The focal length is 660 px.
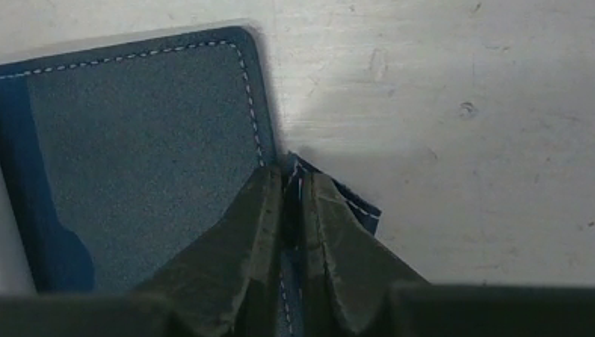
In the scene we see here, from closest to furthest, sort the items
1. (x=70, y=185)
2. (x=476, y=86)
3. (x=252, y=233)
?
(x=252, y=233) < (x=476, y=86) < (x=70, y=185)

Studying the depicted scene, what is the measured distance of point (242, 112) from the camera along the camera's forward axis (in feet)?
0.497

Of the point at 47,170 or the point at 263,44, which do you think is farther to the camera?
the point at 47,170

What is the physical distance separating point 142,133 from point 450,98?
0.073m

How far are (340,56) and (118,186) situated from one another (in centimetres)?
6.6

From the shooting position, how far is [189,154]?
0.158 metres

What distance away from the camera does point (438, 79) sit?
0.140 meters

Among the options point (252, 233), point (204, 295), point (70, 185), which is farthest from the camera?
point (70, 185)

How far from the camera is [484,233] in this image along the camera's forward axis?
15.0 centimetres

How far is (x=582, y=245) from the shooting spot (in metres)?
0.146

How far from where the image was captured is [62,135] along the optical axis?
0.165 m

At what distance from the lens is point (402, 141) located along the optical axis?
14.7 cm

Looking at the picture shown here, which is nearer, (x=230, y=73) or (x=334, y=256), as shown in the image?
(x=334, y=256)

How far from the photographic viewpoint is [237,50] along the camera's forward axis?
0.483 feet

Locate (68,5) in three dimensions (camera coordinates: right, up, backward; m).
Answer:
(-0.055, 0.039, -0.155)

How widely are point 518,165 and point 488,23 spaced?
0.032 meters

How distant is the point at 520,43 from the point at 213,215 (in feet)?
0.268

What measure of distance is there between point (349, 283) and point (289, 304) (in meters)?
0.084

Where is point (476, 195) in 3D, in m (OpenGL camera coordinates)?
(0.040, -0.006, -0.148)

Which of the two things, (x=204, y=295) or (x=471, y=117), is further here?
(x=471, y=117)

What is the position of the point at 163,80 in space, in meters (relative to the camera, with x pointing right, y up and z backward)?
(-0.031, 0.021, -0.154)

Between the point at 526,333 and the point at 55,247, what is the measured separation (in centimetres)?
16.4

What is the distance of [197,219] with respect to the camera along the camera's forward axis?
164mm
